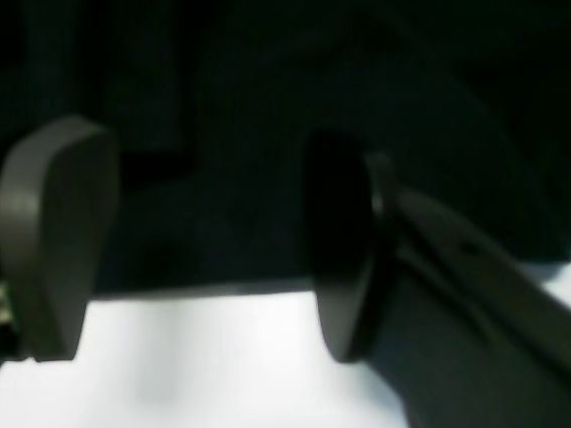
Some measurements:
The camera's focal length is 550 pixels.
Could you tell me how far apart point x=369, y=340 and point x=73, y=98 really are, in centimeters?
13.9 centimeters.
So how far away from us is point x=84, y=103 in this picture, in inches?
7.3 inches.
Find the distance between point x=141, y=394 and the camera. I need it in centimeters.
17.6 centimeters.
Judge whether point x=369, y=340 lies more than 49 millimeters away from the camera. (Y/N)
Y.
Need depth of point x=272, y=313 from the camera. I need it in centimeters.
17.8 centimeters.
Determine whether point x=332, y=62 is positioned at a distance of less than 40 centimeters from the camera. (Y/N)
Y.
